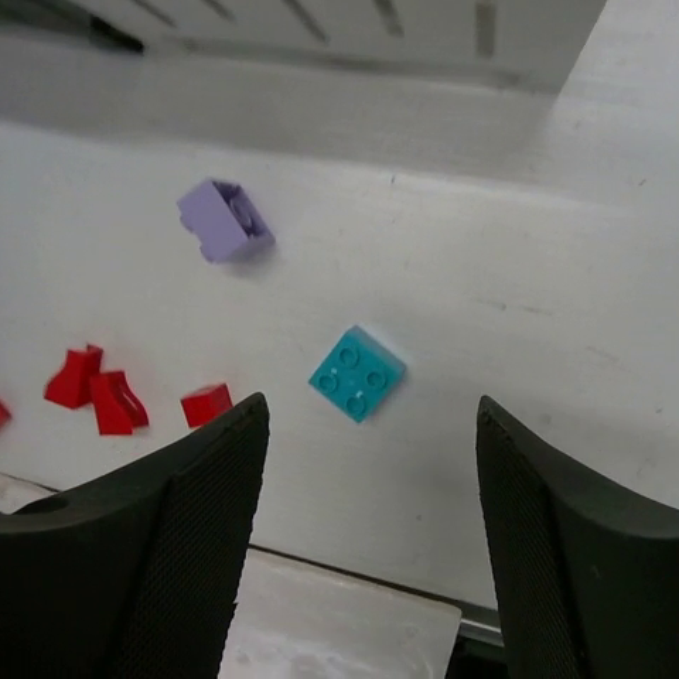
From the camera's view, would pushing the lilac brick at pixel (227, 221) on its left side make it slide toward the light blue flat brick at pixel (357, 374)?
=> yes
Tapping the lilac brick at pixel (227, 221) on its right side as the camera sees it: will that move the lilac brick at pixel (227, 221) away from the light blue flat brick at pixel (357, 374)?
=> yes
